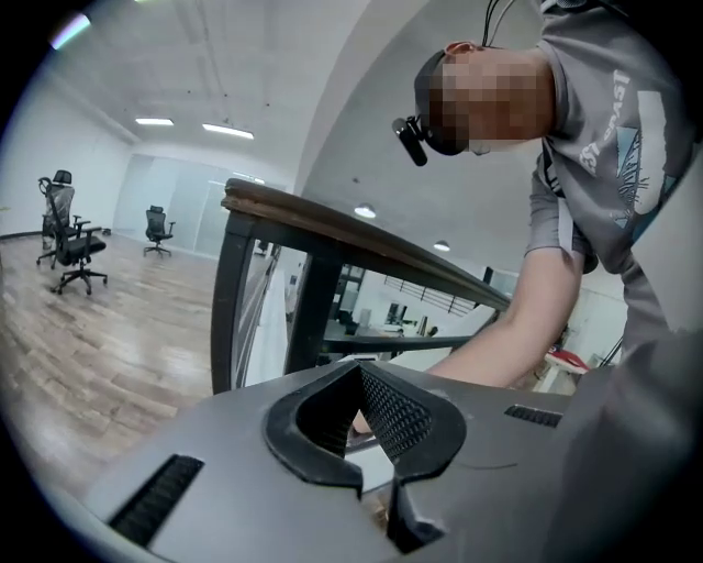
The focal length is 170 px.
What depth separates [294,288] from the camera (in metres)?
8.312

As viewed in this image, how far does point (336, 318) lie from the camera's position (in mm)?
10074

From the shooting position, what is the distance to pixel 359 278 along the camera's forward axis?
10.226 m

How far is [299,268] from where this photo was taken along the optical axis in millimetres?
8250

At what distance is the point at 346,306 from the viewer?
10.244 meters
